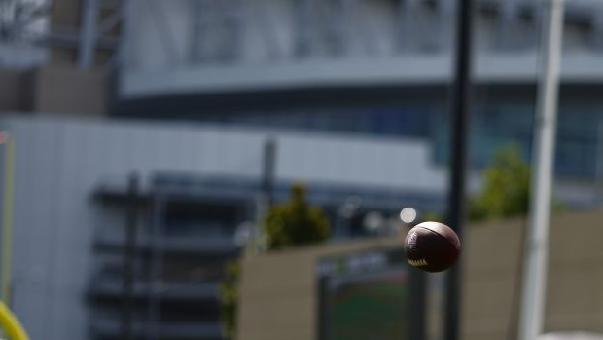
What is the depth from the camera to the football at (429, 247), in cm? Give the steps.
Edges: (403, 247), (461, 247)
Real size across the view: about 33.3 cm
Size in pixels = 461 - 403 = 58 px
Focal length: about 1580 px
Distance = focal length * real size / size in pixels = 1580 * 33.3 / 58 = 907.1 cm
